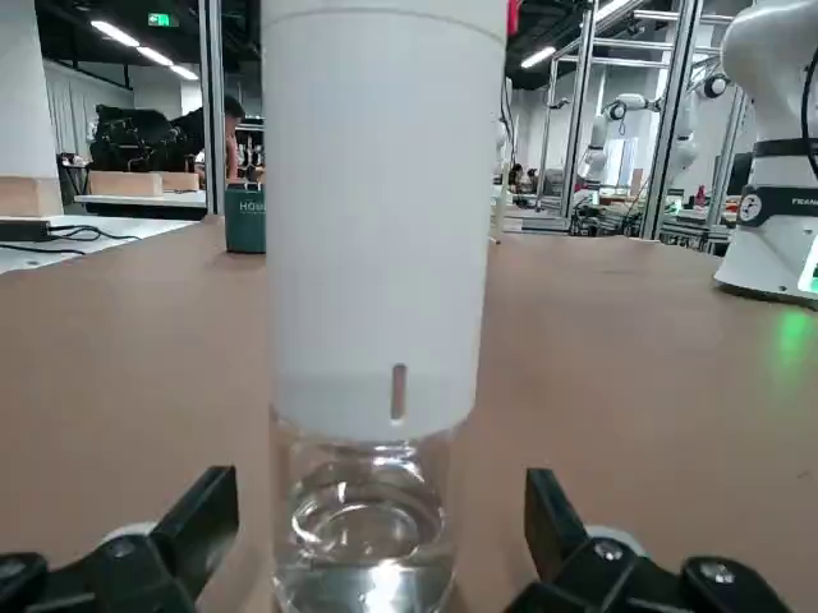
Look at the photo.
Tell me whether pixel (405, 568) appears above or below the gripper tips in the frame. Below
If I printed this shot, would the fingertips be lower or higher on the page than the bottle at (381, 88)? Lower
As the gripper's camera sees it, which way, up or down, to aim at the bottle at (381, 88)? Up
